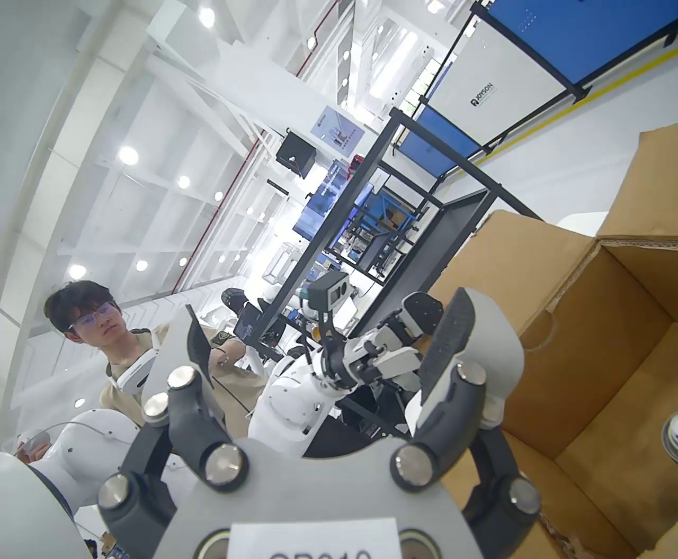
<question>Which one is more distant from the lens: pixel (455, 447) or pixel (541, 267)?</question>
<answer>Pixel (541, 267).</answer>
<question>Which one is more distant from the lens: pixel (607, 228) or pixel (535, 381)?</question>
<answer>Pixel (535, 381).</answer>
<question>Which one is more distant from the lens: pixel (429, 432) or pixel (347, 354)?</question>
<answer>Pixel (347, 354).</answer>
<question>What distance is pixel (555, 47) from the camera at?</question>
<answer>172.2 cm.</answer>
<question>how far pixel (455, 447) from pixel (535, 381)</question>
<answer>30.2 cm.</answer>
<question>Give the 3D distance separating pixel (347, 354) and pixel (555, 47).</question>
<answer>293.4 cm.</answer>
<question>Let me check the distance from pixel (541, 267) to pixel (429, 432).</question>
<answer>30.7 cm.</answer>
